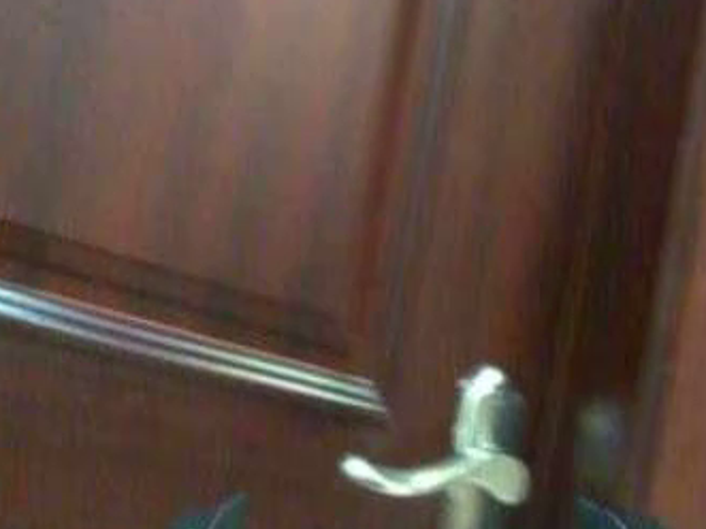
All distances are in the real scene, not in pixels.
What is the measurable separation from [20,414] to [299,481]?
17.0 cm

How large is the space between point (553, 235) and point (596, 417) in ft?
0.318

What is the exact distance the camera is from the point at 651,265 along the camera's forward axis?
409mm

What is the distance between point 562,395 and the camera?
1.485 feet

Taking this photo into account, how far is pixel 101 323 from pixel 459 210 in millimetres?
236

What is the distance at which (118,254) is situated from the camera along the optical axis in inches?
16.93

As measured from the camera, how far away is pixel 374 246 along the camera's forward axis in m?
0.459

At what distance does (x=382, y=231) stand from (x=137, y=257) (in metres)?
0.155

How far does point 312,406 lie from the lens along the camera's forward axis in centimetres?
44.2

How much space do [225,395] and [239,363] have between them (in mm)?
17

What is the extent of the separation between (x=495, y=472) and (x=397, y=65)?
0.213m

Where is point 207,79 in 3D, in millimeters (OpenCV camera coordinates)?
(-92, -88, 447)

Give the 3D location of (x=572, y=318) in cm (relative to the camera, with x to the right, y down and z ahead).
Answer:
(14.6, 2.7, 45.5)

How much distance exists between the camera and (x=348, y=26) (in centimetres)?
45.9

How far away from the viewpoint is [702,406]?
396 mm

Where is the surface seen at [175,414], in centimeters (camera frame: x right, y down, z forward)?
(-10.8, 6.9, 42.9)

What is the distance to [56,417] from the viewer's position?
423mm

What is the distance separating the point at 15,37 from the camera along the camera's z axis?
0.425 metres
